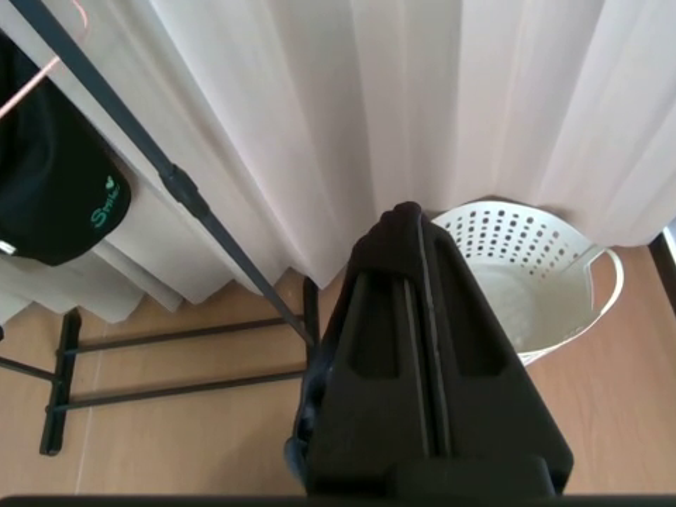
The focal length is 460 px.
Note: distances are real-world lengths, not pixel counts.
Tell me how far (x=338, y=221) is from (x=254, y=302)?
1.388 feet

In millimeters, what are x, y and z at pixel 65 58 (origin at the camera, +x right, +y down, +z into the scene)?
(-247, -178, 436)

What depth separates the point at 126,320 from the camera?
1500 mm

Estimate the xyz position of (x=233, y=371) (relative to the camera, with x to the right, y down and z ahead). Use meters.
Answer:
(-0.303, 0.343, 1.374)

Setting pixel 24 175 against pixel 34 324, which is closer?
pixel 24 175

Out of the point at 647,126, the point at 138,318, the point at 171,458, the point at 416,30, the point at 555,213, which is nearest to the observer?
the point at 416,30

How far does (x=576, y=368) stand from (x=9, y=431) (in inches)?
64.40

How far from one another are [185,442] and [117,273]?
1.680 ft

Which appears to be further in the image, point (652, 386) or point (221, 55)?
point (652, 386)

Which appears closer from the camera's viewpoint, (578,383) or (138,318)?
(578,383)

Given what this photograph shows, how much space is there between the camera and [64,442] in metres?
1.363

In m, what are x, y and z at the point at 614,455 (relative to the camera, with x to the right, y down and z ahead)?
(0.706, 0.517, 1.114)

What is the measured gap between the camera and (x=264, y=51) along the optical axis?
72.2cm

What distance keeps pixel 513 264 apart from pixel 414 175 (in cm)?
47.9

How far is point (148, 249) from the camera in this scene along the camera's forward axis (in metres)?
1.145

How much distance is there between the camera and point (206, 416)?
1.330 meters

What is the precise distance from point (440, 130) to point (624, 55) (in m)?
0.317

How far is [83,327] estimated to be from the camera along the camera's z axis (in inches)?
59.80

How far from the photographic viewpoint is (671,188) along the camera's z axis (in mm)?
1044

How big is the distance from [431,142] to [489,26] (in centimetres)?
27.6

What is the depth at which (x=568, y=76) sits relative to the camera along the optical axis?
726mm

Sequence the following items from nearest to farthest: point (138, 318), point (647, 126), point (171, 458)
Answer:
point (647, 126) → point (171, 458) → point (138, 318)

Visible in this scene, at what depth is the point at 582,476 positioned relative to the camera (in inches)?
43.42
